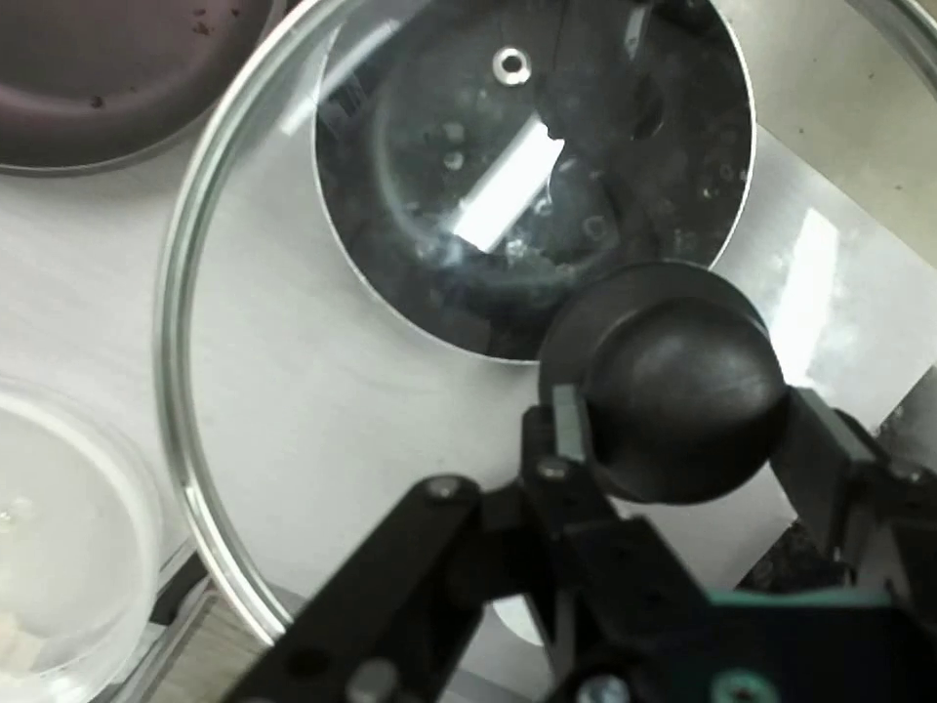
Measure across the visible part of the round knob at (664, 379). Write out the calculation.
Physical size ≈ 5.8 cm
Opposite edges: (593, 285), (743, 483)
Size in the image = sqrt((743 - 593)^2 + (483 - 285)^2) = 248 px
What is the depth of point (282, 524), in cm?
56.7
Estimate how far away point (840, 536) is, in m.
0.137
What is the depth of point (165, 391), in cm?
18.8
